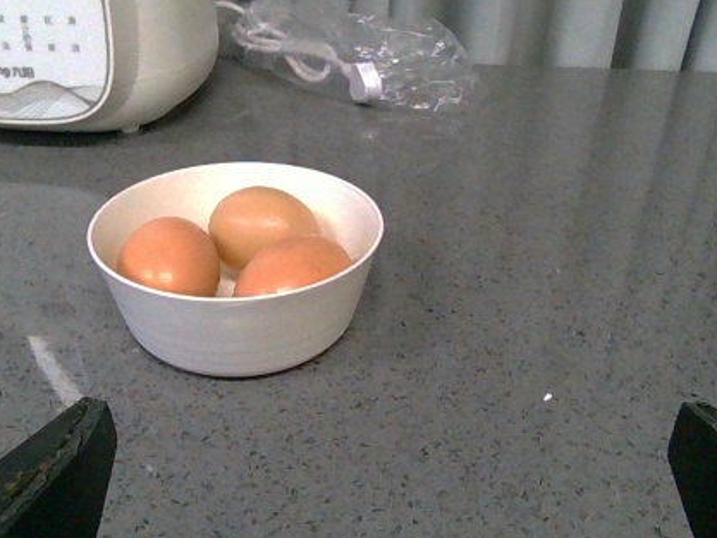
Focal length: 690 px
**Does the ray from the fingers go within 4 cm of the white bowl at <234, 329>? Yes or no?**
No

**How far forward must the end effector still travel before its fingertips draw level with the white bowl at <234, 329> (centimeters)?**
12.1 cm

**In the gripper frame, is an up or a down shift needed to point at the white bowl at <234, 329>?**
Down

